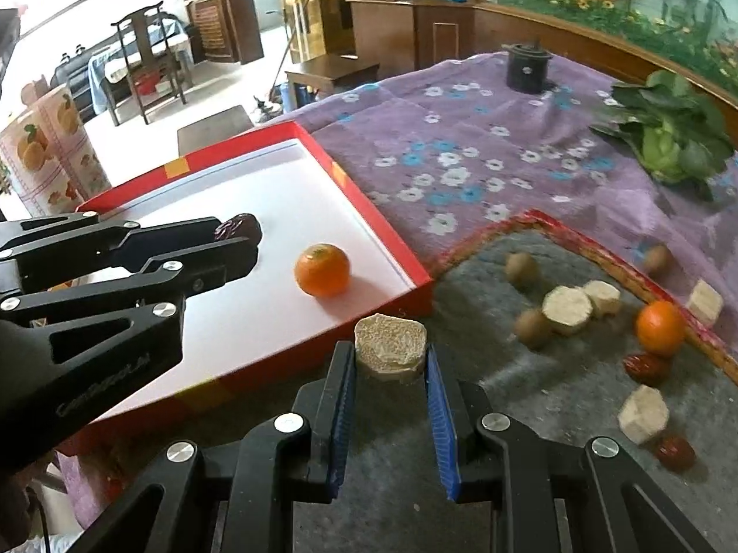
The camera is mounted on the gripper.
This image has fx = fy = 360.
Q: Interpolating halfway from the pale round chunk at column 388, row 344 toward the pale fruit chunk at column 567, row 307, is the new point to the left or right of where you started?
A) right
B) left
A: A
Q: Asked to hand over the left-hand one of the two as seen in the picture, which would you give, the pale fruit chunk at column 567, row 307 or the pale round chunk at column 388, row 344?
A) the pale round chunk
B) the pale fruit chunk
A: A
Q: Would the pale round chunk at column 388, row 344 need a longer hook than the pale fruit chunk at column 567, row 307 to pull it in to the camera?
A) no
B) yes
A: A
